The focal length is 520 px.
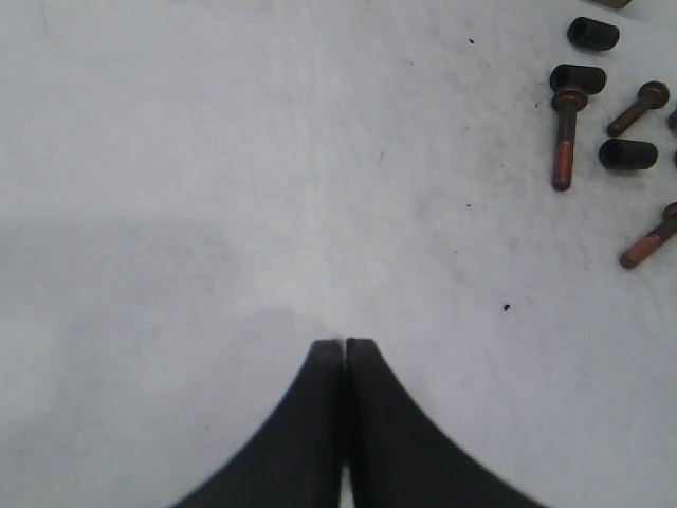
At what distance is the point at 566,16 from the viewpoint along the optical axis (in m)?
0.38

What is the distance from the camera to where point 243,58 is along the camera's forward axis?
23.3cm

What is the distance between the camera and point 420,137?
10.27 inches

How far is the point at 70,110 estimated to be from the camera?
0.617 feet

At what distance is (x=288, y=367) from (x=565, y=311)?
14.5cm

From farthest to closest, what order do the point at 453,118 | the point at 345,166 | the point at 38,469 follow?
the point at 453,118, the point at 345,166, the point at 38,469

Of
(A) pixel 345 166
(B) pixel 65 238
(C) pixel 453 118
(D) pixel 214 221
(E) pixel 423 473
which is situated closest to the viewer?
(E) pixel 423 473

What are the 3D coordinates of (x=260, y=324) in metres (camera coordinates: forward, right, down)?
(0.186, -0.028, 0.033)

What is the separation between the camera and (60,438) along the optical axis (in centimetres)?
14.7

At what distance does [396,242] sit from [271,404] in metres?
0.09

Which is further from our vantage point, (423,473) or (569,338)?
(569,338)

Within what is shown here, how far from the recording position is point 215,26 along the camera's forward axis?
0.23 metres

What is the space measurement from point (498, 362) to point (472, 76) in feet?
0.54

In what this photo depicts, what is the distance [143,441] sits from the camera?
15.5cm

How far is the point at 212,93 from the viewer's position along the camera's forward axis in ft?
0.71

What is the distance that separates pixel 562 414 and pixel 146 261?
18.2 cm

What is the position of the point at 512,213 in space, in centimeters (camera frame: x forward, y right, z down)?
(26.7, 8.8, -0.9)

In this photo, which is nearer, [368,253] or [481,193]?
[368,253]

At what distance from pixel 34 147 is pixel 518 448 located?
0.21 metres

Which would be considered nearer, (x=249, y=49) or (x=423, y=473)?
(x=423, y=473)

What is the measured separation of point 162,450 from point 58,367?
0.04 metres

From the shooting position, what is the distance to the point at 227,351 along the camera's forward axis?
0.18 metres

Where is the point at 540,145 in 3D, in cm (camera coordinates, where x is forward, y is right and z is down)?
(30.0, 11.5, -4.9)
